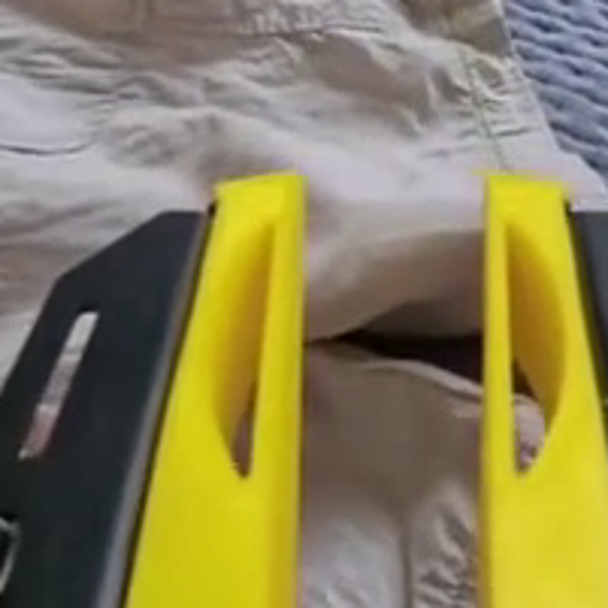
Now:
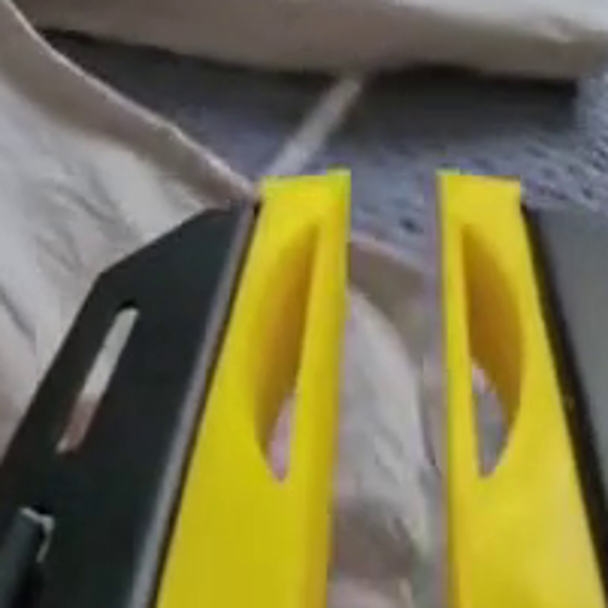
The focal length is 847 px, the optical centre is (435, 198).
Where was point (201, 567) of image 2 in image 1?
moved
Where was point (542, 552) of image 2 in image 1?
moved
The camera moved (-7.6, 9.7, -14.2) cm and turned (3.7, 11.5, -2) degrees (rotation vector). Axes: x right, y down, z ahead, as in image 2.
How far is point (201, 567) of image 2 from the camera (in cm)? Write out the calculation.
Match in image 1: it moved, so can't triangulate
Depth ≈ 6.8 cm
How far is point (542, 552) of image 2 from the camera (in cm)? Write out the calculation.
Match in image 1: it moved, so can't triangulate
Depth ≈ 7.0 cm
